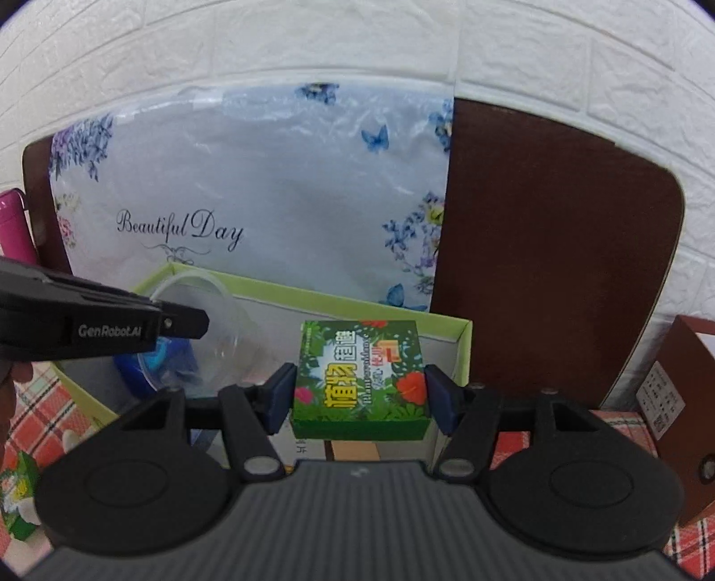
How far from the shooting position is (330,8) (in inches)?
7.23

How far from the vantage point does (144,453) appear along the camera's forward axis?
0.168 feet

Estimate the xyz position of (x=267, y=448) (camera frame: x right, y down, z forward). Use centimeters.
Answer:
(-2.0, 3.4, 6.4)

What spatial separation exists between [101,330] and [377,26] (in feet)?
0.820

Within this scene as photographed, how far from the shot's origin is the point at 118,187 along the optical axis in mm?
268

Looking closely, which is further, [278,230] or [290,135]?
[278,230]

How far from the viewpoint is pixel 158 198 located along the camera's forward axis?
26.4 centimetres

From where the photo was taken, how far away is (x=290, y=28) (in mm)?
197

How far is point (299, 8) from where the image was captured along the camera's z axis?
18.7 centimetres

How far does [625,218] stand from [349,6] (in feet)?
0.861

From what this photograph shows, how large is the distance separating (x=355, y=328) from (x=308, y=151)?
0.456 feet

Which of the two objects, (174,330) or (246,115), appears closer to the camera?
(174,330)

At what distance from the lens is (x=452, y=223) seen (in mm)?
225

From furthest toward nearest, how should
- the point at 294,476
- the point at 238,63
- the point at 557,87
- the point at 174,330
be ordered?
the point at 238,63, the point at 557,87, the point at 174,330, the point at 294,476

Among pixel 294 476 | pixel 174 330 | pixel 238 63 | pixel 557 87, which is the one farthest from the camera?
pixel 238 63

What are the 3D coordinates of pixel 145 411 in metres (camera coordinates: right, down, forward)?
(-0.057, 0.033, 0.071)

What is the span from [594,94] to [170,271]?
40.3 centimetres

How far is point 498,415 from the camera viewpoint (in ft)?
0.253

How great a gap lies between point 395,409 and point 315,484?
0.246ft

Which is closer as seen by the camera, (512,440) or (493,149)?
(493,149)

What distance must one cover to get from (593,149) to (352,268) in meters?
0.206

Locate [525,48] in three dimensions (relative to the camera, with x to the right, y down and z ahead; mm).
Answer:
(121, -174, 169)

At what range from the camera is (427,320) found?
0.237 meters
